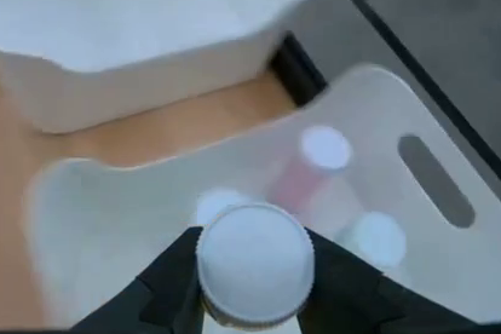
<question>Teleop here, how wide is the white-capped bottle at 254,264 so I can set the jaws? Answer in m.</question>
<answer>The estimated width of the white-capped bottle at 254,264 is 0.025 m.</answer>
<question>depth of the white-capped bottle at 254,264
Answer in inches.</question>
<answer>From the lens, the white-capped bottle at 254,264 is about 3.2 in away.</answer>
